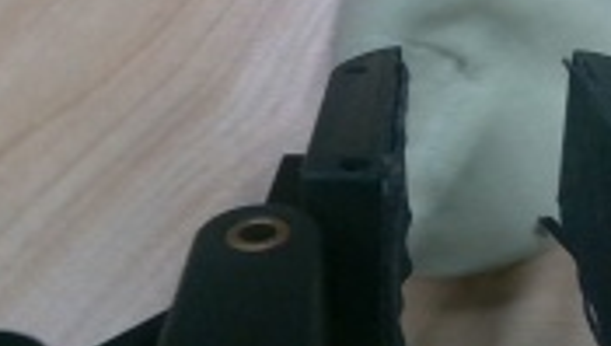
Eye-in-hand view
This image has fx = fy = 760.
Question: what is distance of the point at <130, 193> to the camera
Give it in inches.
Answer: 5 inches from the camera.

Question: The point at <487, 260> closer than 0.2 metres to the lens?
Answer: Yes

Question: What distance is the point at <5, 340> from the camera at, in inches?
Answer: Estimated at 3 inches.

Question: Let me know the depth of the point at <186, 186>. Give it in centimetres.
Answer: Around 13 centimetres.

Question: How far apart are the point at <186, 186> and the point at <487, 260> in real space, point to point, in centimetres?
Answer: About 5 centimetres, straight-line.

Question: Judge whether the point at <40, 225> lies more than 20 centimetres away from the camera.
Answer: No

